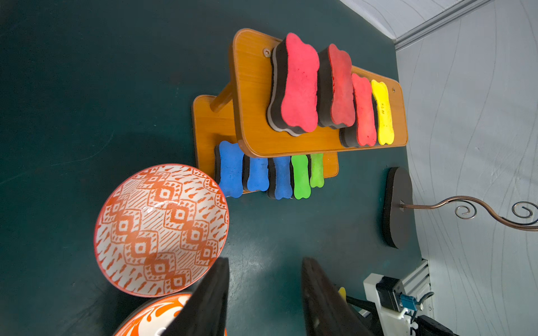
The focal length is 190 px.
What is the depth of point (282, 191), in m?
0.290
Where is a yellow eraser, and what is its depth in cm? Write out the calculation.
Location: (385, 131)
Opposite edges: (379, 82), (387, 144)
Size in pixels = √((387 − 379)² + (144 − 82)²) = 63 px
Real size ≈ 6.7 cm
Distance = focal length × real size / size in pixels = 190 × 6.7 / 63 = 20.2 cm
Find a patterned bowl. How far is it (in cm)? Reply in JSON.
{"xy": [161, 226], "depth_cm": 21.5}
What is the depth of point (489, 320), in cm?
52.0
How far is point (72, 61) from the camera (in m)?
0.195
